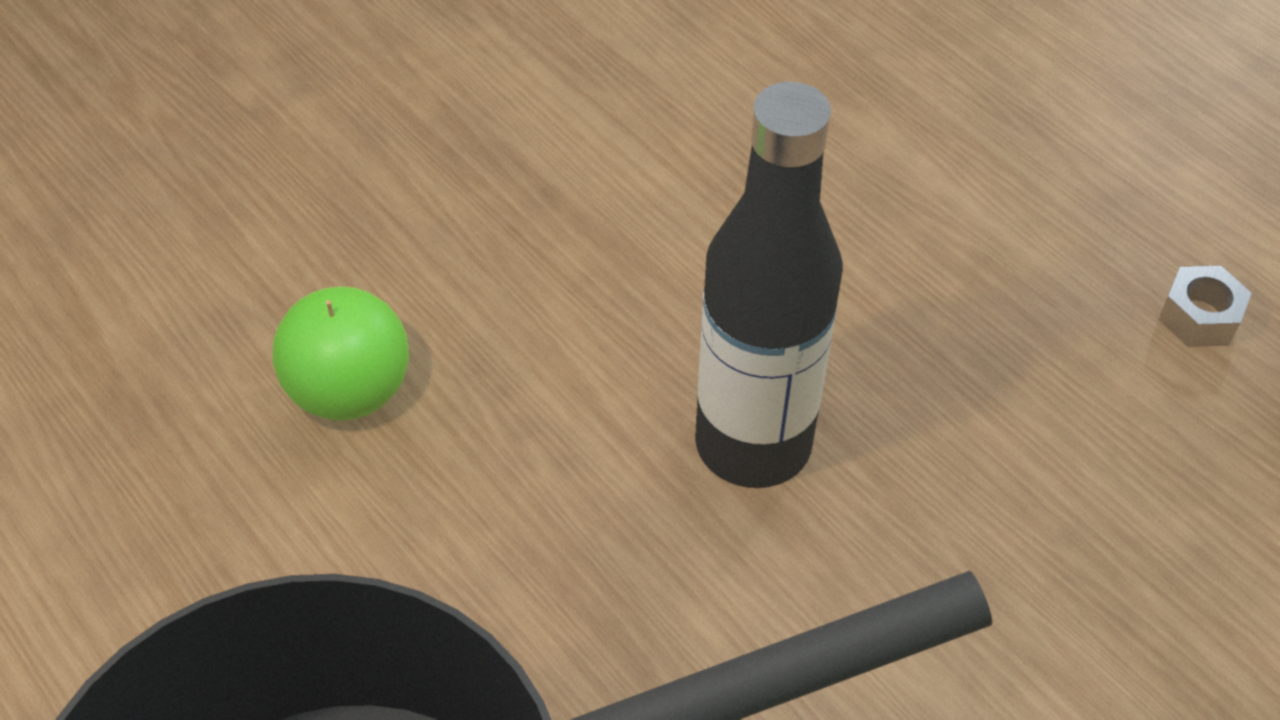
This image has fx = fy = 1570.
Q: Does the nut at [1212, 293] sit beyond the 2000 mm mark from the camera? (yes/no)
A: no
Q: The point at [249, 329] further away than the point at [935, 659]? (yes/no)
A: yes
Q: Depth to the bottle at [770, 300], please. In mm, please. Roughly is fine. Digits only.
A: 662
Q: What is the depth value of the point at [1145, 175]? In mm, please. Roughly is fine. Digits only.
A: 906
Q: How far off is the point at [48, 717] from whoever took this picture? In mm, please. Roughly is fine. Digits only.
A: 703
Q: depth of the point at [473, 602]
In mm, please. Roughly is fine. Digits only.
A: 739
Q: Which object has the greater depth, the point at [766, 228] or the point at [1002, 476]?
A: point at [1002, 476]
